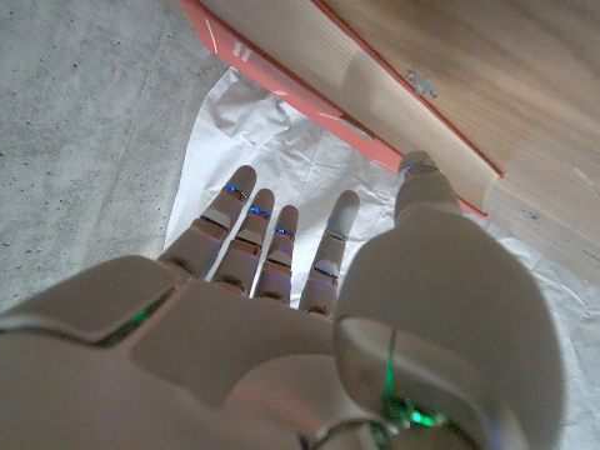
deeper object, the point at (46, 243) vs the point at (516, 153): The point at (46, 243)
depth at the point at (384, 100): 16.6 cm
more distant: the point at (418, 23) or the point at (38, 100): The point at (38, 100)
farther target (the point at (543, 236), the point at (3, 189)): The point at (3, 189)
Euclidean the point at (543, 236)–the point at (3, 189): 82.0 cm
